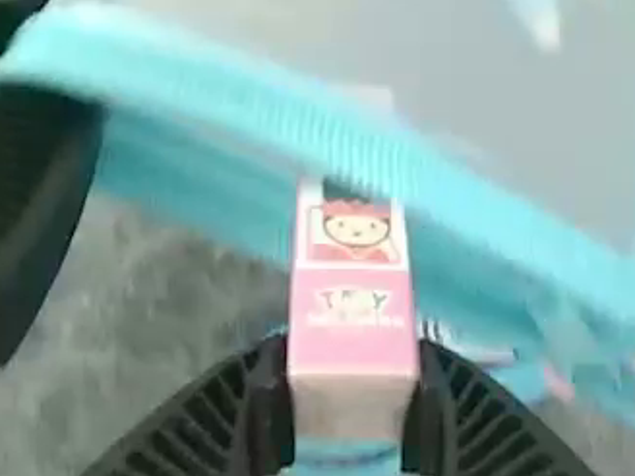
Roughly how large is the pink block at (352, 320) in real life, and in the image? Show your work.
Actual span ≈ 3.6 cm
Edge pixels: (352, 202), (352, 438)
Apparent span = 438 − 202 = 236 px
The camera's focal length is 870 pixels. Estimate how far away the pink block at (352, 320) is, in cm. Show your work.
Distance from the camera = focal length × actual span ÷ apparent span = 870 × 3.6 ÷ 236 = 13.3 cm
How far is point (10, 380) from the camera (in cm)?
23.8
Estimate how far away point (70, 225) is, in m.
0.13
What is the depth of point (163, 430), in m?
0.10
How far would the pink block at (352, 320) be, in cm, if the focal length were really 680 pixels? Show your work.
Distance from the camera = focal length × actual span ÷ apparent span = 680 × 3.6 ÷ 236 = 10.4 cm
